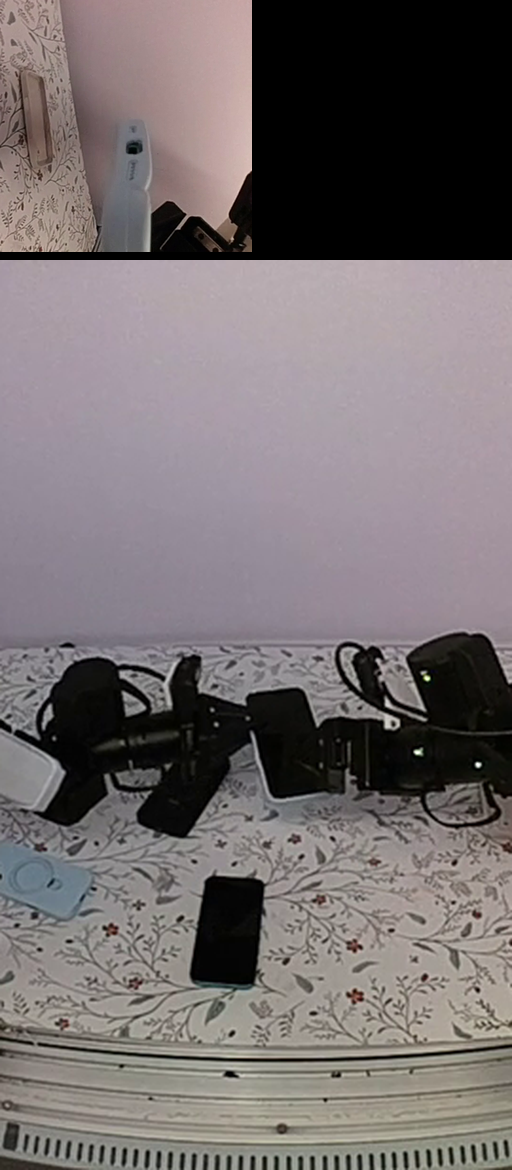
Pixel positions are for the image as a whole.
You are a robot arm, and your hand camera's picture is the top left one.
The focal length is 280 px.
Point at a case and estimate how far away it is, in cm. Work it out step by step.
Location: (127, 220)
Edges: (101, 222), (150, 223)
Size in the image = √((150 - 101)² + (223 - 222)²) = 49 px
True size ≈ 1.3 cm
Distance = focal length · true size / size in the image = 280 · 1.3 / 49 = 7.4 cm
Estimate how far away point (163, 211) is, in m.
0.226
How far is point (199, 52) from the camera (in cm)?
67.7
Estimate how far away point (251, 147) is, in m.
0.701
